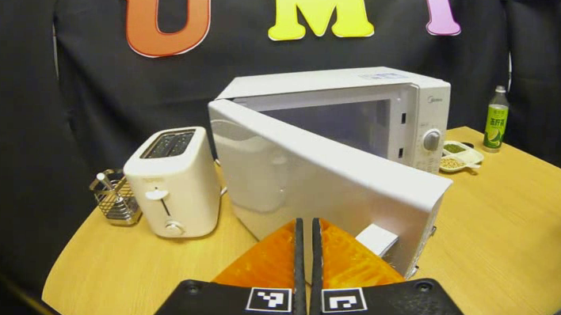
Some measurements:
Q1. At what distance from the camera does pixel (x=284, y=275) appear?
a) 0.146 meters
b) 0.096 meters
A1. b

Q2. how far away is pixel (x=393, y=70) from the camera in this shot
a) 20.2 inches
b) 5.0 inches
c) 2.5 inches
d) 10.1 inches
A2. a

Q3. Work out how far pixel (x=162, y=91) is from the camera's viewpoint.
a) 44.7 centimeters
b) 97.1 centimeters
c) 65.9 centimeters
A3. c

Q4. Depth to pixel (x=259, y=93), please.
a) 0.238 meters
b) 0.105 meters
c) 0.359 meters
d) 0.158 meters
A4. c

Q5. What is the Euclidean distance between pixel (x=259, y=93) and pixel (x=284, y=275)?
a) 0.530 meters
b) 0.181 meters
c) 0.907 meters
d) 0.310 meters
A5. d

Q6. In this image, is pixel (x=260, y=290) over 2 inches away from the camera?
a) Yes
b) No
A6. a

